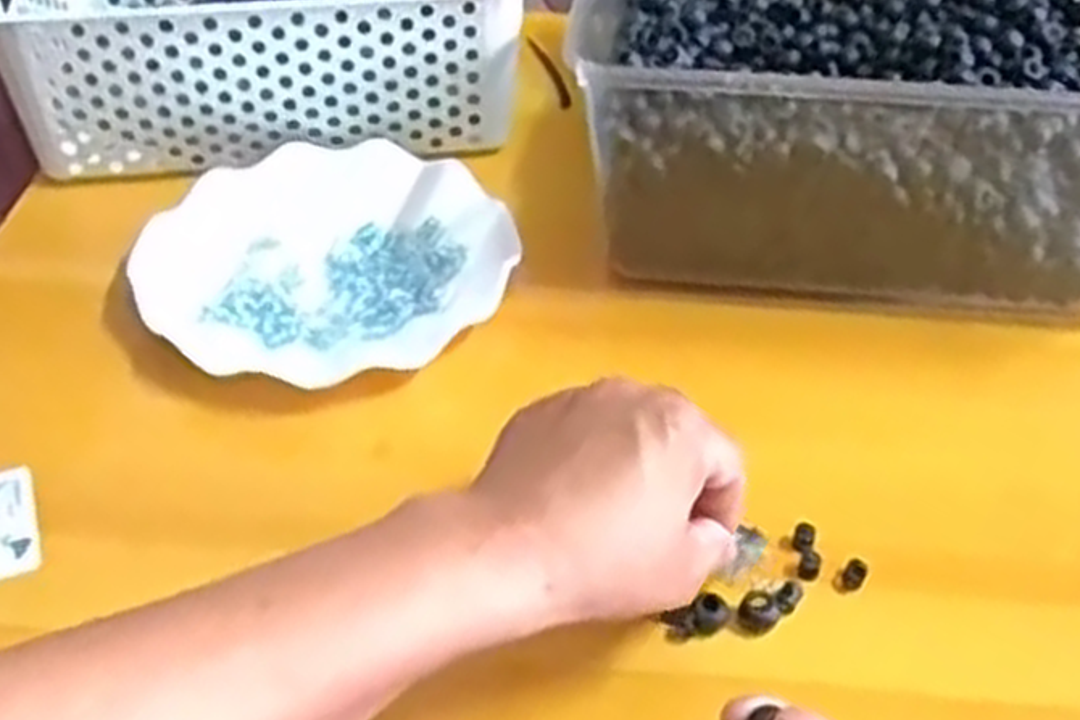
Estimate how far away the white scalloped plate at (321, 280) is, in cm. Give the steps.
Edge pixels: (131, 297), (514, 221)
Actual size ≈ 20.4 cm
Apparent size = √((514 − 131)² + (297 − 221)²) = 390 px
Focal length ≈ 1280 px
Depth = focal length × actual size ÷ apparent size = 1280 × 20.4 ÷ 390 = 67.0 cm
